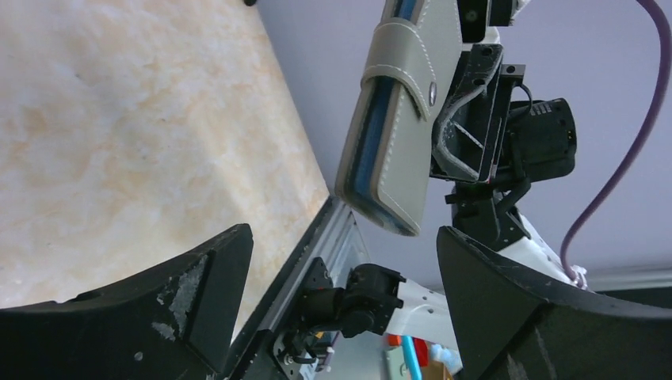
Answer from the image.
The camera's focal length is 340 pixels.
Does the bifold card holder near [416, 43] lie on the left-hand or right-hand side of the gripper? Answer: Right
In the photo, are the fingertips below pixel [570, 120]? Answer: Yes
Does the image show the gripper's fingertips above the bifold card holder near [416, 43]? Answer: No
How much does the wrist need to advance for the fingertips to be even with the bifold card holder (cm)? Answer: 4.4 centimetres
